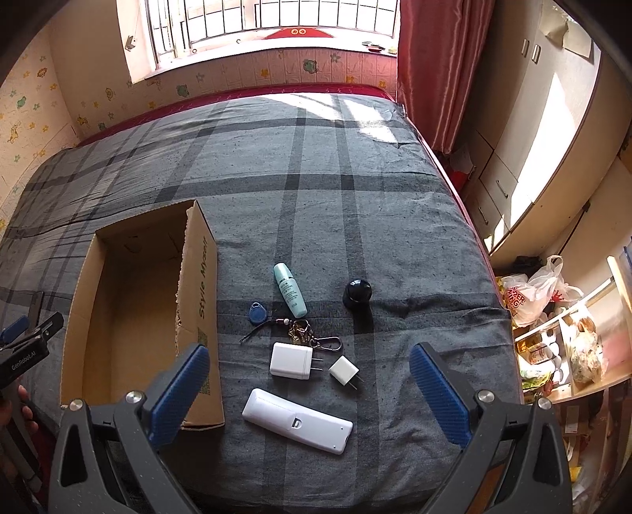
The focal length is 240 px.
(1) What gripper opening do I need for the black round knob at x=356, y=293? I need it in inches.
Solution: 1.5 in
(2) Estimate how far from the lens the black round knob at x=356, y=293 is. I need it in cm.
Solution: 32.2 cm
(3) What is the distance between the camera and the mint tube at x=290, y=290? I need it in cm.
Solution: 33.7 cm
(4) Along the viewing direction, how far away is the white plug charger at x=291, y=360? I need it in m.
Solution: 0.288 m
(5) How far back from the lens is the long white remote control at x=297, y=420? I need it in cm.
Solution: 25.3 cm
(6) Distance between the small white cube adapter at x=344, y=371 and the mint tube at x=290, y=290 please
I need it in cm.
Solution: 13.1 cm
